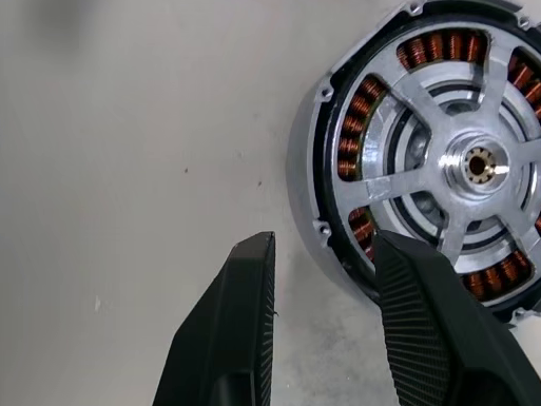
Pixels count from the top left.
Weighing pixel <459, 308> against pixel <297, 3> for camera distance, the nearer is pixel <459, 308>.
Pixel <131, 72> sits 12.7 cm from the camera.
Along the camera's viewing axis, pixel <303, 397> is 14.1 cm out.
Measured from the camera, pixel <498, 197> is 12.7 cm away.
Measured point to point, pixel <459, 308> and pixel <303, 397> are 9.2 cm apart.
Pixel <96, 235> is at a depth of 12.7 cm.
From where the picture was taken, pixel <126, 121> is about 12.8 cm away.
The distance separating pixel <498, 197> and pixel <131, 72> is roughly 12.0 cm.
